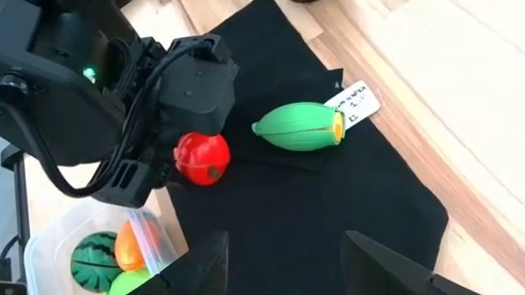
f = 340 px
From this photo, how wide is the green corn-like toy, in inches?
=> about 1.9 inches
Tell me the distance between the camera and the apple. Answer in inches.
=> about 13.3 inches
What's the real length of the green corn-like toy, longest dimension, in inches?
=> about 3.7 inches
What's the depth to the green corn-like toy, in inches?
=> about 12.4 inches
